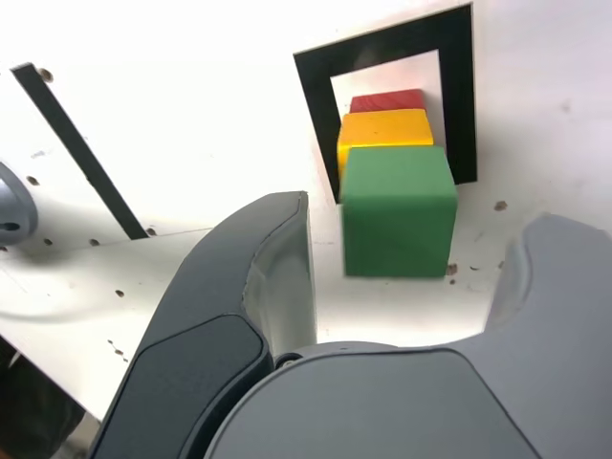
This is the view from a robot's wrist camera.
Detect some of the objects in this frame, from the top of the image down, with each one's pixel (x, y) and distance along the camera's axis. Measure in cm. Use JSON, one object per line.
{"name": "red block", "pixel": [413, 98], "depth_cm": 20.7}
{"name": "yellow block", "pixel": [404, 127], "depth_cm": 16.7}

